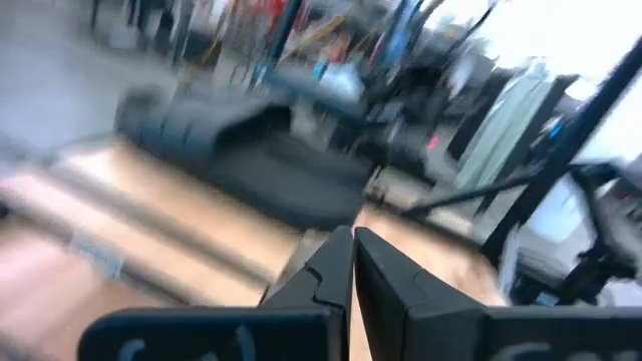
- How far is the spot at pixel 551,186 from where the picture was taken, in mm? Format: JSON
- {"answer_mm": 656}
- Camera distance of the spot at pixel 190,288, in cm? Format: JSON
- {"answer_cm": 21.5}
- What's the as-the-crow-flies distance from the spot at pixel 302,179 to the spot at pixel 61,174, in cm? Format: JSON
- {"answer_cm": 22.0}
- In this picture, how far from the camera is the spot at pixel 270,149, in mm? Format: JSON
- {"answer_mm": 412}
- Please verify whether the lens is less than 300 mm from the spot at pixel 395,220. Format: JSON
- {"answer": false}
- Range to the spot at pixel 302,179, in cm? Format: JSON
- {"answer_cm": 37.5}
